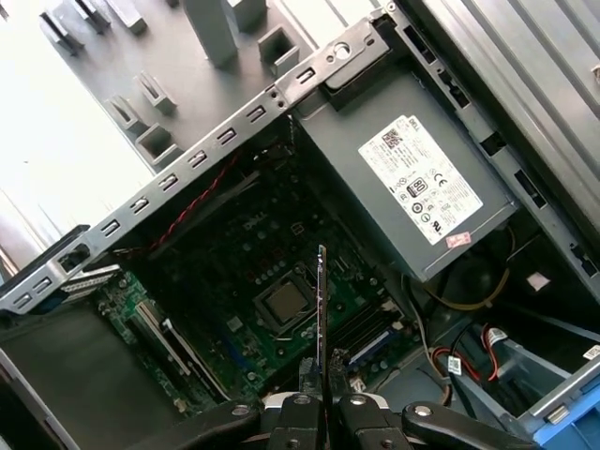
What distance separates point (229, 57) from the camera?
1.259ft

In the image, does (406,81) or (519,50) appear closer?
(406,81)

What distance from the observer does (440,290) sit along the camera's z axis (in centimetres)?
38.6

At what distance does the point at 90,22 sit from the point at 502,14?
0.428m

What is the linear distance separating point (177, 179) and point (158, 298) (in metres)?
0.135

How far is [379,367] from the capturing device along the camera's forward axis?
1.230ft

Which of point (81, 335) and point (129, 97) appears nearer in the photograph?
point (81, 335)

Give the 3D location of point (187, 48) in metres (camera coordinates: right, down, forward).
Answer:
(-0.115, -0.189, 0.384)

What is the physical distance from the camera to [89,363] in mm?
319

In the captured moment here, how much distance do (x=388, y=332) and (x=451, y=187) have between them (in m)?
0.177

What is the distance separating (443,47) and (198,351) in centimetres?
28.5

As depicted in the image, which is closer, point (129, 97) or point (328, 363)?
point (328, 363)

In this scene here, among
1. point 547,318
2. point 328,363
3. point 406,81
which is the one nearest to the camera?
point 328,363

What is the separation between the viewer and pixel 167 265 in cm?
37.6

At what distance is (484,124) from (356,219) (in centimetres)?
17.2

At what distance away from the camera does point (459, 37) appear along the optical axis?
1.275ft

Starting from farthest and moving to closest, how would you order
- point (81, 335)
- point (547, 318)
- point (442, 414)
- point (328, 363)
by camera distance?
point (81, 335), point (547, 318), point (328, 363), point (442, 414)

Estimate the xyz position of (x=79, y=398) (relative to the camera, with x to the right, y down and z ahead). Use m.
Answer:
(-0.169, 0.130, 0.284)

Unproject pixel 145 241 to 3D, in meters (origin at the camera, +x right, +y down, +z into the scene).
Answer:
(-0.098, 0.007, 0.238)

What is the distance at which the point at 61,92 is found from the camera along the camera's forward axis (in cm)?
38.9

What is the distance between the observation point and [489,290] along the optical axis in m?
0.386

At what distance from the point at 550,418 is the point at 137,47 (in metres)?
0.476

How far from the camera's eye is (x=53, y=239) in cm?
39.0
